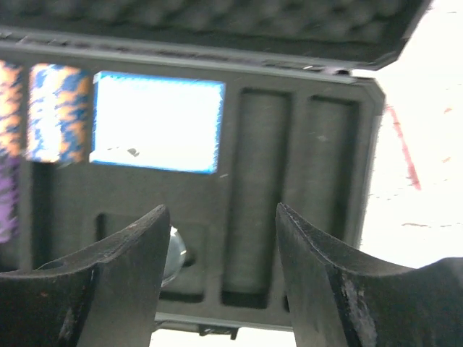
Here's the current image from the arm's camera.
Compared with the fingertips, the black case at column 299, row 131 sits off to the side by 6 centimetres to the right.
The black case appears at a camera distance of 21 centimetres.
